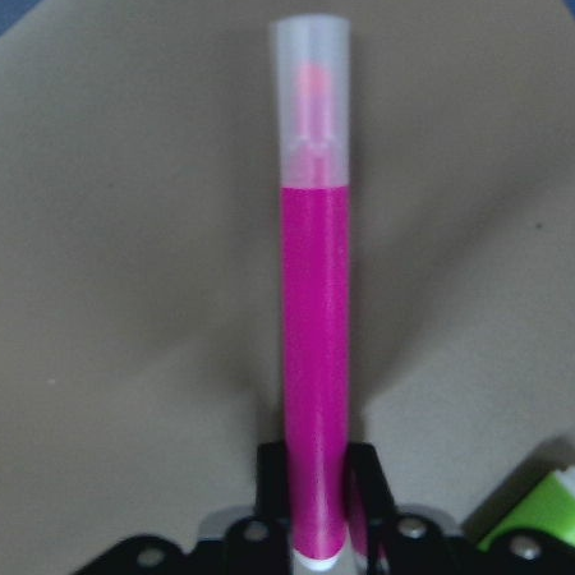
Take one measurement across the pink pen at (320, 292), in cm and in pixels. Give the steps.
True size ≈ 1.5 cm
Edges: (283, 292), (348, 292)
Size in pixels = 348 - 283 = 65 px
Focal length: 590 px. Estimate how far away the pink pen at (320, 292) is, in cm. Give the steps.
Distance from the camera = focal length × true size / size in pixels = 590 × 1.5 / 65 = 13.6 cm
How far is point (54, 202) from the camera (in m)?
0.14
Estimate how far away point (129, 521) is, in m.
0.16
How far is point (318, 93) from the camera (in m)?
0.12
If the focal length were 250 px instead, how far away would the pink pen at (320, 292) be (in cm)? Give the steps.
Distance from the camera = focal length × true size / size in pixels = 250 × 1.5 / 65 = 5.8 cm
